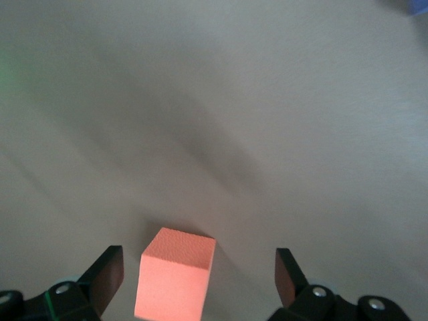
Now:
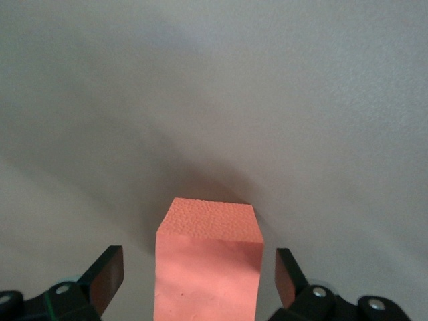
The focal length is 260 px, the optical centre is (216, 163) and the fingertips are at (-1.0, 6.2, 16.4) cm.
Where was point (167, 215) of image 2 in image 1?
[152, 241]
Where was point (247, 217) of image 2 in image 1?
[206, 250]
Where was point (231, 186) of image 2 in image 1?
[202, 223]
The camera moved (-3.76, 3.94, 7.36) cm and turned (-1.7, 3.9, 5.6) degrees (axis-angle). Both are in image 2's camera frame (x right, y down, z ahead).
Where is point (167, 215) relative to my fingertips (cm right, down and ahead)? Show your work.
In image 1: (152, 241)
Lens distortion: small
Corrected for the turn = (152, 241) rotated by (1.7, -3.9, -5.6) degrees = (141, 241)
Disparity in x = 141 − 167 = -26 px
Pixels from centre = 141 − 216 = -75 px
Depth = (focal length × move right − pixels from centre × move ahead) / disparity = (260 × (-3.76) − (-75) × 7.36) / (-26) = (-977.6 − (-552)) / (-26) = -425.6 / (-26) = 16.4 cm
Right of the camera = (x − centre x) × depth / focal length = (167 − 216) × 16.4 / 260 = -3.1 cm
Down from the camera = (y − centre y) × depth / focal length = (215 − 163) × 16.4 / 260 = 3.3 cm
From the fingertips = (right, down, depth) − fingertips = (-3.1, 3.3, 16.4) − (-1.0, 6.2, 16.4) = (-2.1, -2.9, 0.0) cm
If I closed now, would that point be between the fingertips? no
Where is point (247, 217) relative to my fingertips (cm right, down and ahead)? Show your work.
In image 1: (206, 250)
Lens distortion: small
Corrected for the turn = (206, 250) rotated by (1.7, -3.9, -5.6) degrees = (197, 243)
Disparity in x = 197 − 247 = -50 px
Pixels from centre = 197 − 216 = -19 px
Depth = (focal length × move right − pixels from centre × move ahead) / disparity = (260 × (-3.76) − (-19) × 7.36) / (-50) = (-977.6 − (-139.84)) / (-50) = -837.76 / (-50) = 16.8 cm
Right of the camera = (x − centre x) × depth / focal length = (247 − 216) × 16.8 / 260 = 2.0 cm
Down from the camera = (y − centre y) × depth / focal length = (217 − 163) × 16.8 / 260 = 3.5 cm
From the fingertips = (right, down, depth) − fingertips = (2.0, 3.5, 16.8) − (-1.0, 6.2, 16.4) = (3.0, -2.7, 0.4) cm
If I closed now, would that point be between the fingertips? no
